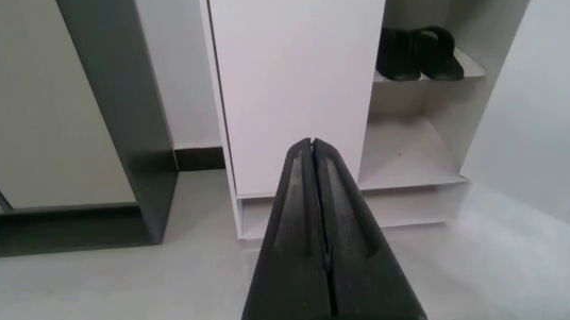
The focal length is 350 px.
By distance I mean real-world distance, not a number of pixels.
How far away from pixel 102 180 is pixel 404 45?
607 mm

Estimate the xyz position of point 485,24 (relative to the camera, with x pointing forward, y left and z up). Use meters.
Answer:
(0.608, -0.351, 0.237)

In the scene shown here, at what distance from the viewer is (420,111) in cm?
87.1

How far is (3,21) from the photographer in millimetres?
443

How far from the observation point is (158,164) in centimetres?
76.8

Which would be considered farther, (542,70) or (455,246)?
(455,246)

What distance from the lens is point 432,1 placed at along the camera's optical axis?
73.4 cm

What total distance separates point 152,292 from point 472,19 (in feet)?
2.611

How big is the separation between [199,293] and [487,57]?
2.221 feet

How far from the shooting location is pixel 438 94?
0.790 metres

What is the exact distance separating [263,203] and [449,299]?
43.1cm

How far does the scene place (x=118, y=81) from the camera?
58.9cm

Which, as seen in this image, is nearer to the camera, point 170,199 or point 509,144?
point 509,144

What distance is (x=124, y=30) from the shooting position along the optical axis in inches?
24.42

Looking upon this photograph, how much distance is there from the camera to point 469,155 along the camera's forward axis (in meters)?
0.667

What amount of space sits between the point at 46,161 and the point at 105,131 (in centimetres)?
12.5

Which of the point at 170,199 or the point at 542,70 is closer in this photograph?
the point at 542,70

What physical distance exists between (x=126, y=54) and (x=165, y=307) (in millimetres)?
468

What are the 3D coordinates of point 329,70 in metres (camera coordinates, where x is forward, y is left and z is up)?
(0.526, -0.066, 0.134)

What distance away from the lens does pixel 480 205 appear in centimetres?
81.0

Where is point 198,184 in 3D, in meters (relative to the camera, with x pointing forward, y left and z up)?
(0.884, 0.221, -0.063)
